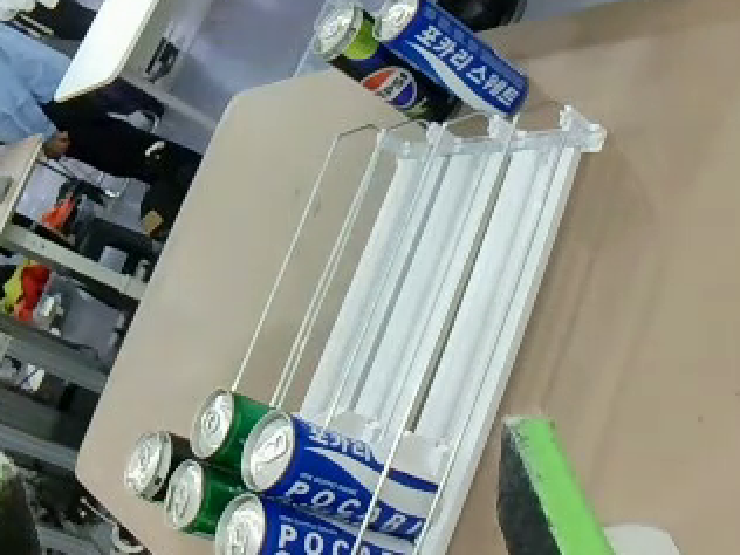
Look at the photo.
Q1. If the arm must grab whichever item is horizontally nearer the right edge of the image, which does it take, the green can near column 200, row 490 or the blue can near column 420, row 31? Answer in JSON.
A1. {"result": "the blue can"}

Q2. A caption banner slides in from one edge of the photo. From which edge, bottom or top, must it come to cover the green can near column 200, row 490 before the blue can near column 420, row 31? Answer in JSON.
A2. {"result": "bottom"}

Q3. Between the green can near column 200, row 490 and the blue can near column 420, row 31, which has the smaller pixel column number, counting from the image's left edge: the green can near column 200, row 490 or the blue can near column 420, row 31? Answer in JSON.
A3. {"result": "the green can"}

